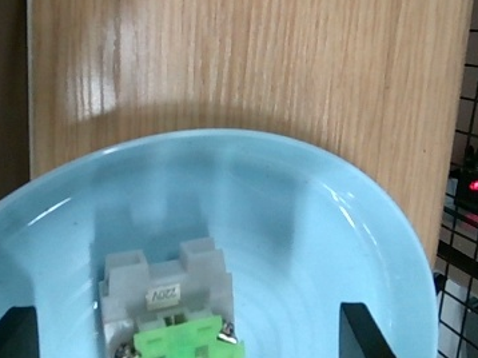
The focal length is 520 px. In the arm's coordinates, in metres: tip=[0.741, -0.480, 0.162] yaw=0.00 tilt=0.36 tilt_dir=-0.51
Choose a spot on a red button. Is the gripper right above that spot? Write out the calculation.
Red button: pixel (172, 350)
Going straight down, the gripper lands at: (192, 316)
Error right in the picture ≈ -0.010 m
Error up in the picture ≈ 0.002 m
Picture right, in the arm's axes = (cos(yaw), sin(yaw)) = (cos(0.00), sin(0.00)) = (1.000, 0.000)
Picture up, in the arm's axes = (-sin(yaw), cos(yaw)) = (0.000, 1.000)
Move = error right · picture right + error up · picture up = -0.010 · (1.000, 0.000) + 0.002 · (0.000, 1.000) = (-0.010, 0.002) m
Target = tip + move = (0.741, -0.480) + (-0.010, 0.002) = (0.731, -0.478) m
Length of the move = √((-0.010)² + 0.002²) = 0.010 m
Lined up (within 0.02 m)? 0.010 < 0.02, so yes
